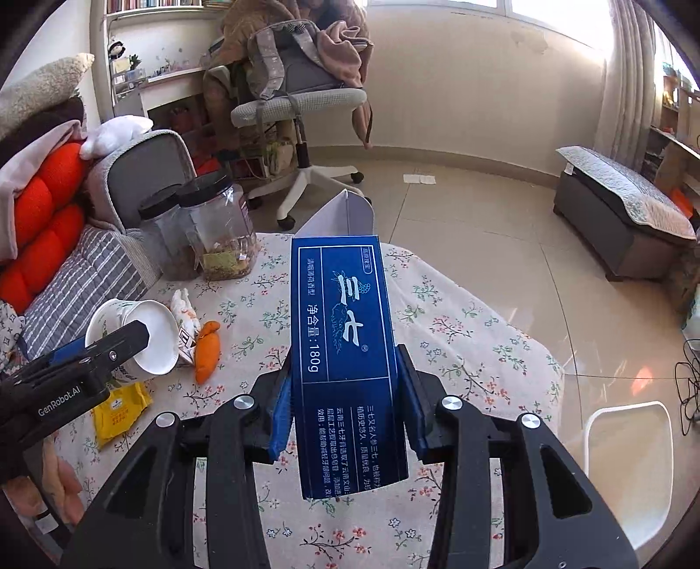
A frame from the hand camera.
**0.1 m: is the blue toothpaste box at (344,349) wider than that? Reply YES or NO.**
NO

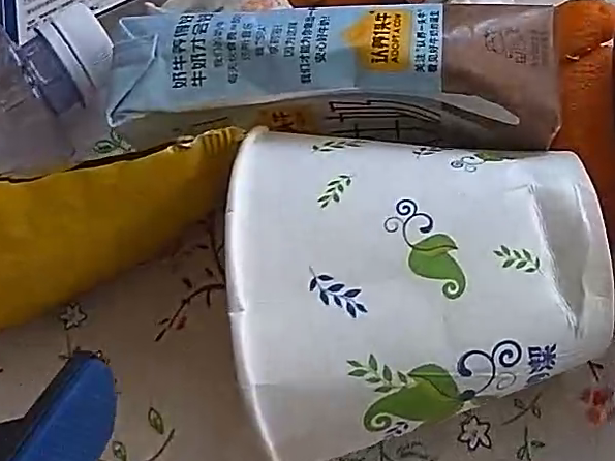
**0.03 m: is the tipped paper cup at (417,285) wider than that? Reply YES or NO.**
YES

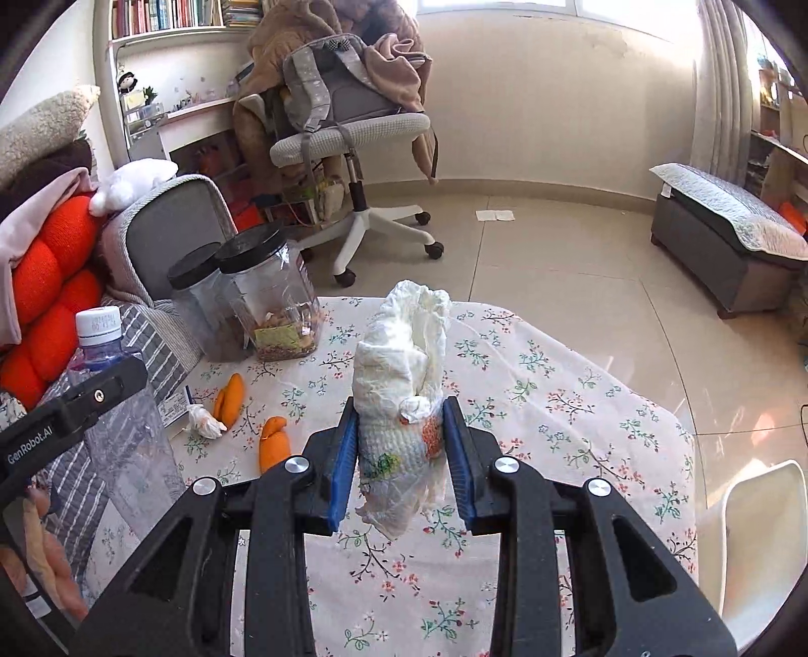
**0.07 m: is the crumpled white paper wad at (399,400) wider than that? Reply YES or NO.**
NO

